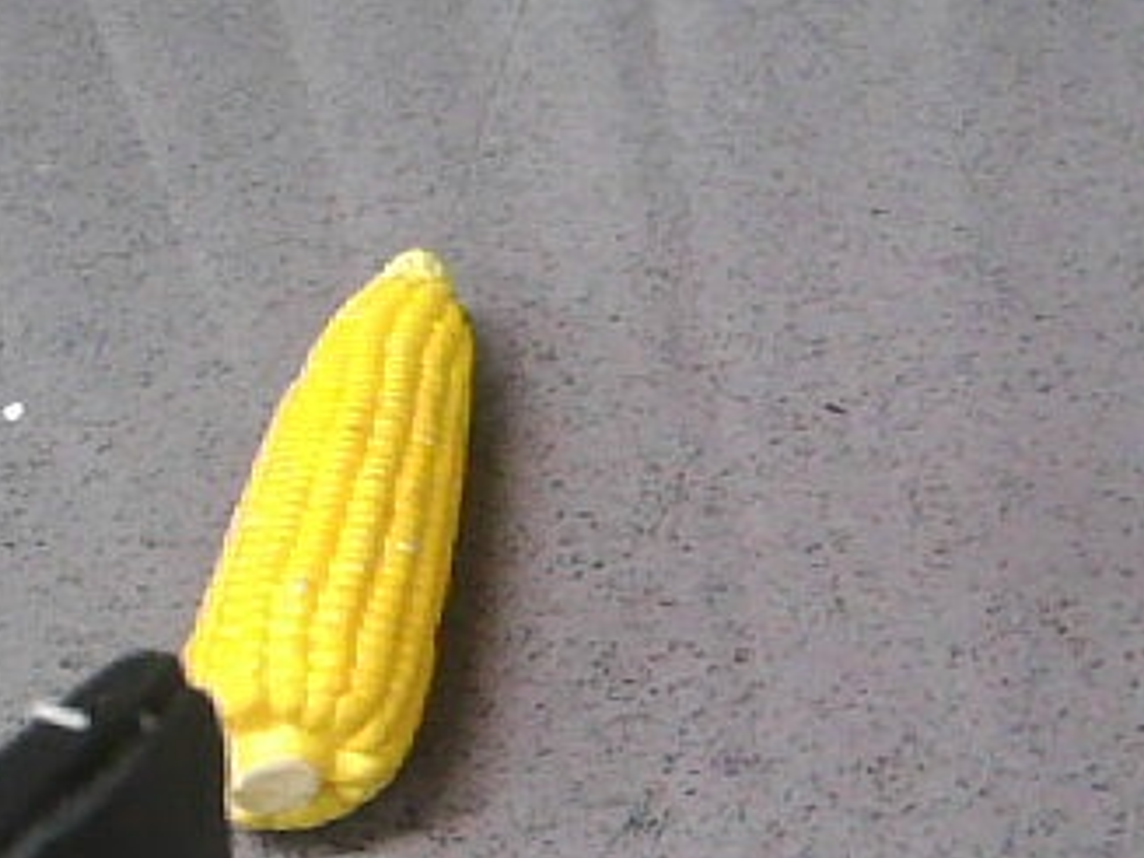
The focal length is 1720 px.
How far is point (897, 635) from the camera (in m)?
0.379
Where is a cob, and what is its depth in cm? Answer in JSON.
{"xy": [316, 628], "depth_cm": 33.8}
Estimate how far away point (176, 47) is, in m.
0.668
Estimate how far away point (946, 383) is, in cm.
44.9
